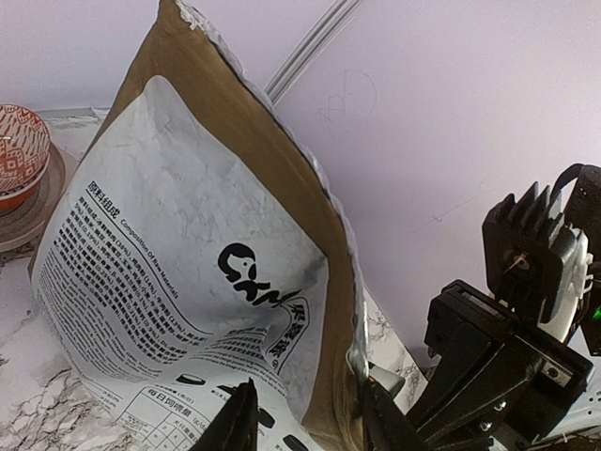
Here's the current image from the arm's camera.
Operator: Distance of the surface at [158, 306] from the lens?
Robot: ~5.0 inches
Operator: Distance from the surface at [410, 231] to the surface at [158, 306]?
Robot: ~21.3 inches
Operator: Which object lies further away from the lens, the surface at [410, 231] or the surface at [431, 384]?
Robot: The surface at [410, 231]
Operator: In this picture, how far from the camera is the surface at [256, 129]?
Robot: ~3.6 inches
